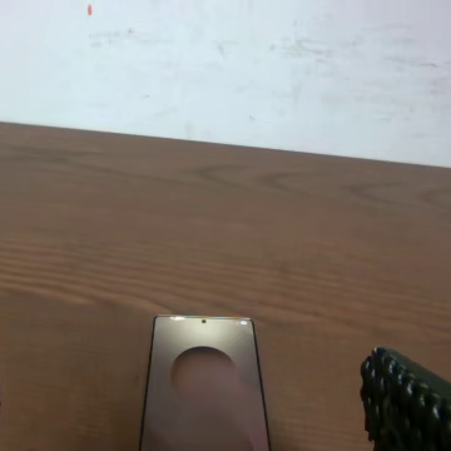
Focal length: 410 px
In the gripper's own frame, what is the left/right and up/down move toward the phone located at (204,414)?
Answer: Right: 1 centimetre / down: 15 centimetres.
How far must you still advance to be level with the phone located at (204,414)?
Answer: 11 centimetres.
